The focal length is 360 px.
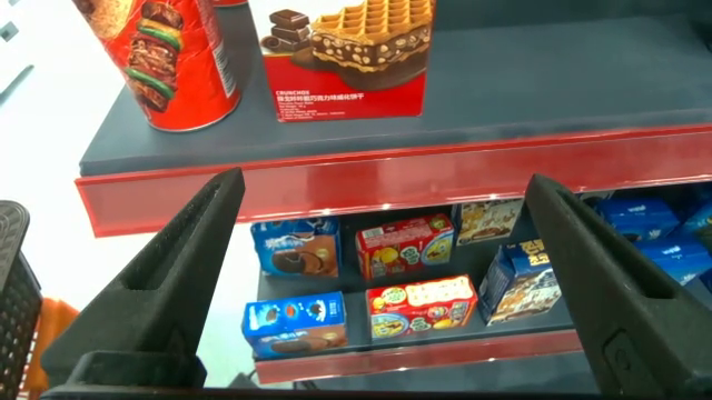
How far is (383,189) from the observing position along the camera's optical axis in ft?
0.755

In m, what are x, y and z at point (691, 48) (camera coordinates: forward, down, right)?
(0.284, -0.122, 0.262)

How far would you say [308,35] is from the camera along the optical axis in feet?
0.638

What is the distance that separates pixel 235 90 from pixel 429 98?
13.4 centimetres

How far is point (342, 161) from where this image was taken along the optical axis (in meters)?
0.220

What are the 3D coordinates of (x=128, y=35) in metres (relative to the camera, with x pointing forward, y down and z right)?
(0.193, -0.090, -0.122)

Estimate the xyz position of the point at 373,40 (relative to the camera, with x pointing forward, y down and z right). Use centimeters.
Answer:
(19.8, -8.9, 0.9)

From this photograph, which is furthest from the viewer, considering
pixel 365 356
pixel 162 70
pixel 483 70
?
pixel 365 356

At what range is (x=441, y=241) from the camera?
1.844 ft

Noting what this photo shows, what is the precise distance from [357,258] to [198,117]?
0.417 metres

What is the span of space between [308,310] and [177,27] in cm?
37.5

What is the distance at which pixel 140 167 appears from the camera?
0.226 meters

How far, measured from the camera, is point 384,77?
216mm

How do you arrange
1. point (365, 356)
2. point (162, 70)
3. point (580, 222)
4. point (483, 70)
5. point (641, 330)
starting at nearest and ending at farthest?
point (641, 330), point (580, 222), point (162, 70), point (483, 70), point (365, 356)

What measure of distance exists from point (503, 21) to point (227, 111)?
0.247 m

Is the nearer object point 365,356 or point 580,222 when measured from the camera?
point 580,222

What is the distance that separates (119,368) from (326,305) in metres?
0.435

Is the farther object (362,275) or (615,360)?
(362,275)

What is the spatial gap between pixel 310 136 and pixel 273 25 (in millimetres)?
66

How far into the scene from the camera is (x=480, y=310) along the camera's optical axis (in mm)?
542

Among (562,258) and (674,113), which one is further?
(674,113)

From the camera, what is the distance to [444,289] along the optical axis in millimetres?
492

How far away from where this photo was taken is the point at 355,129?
23.0 cm
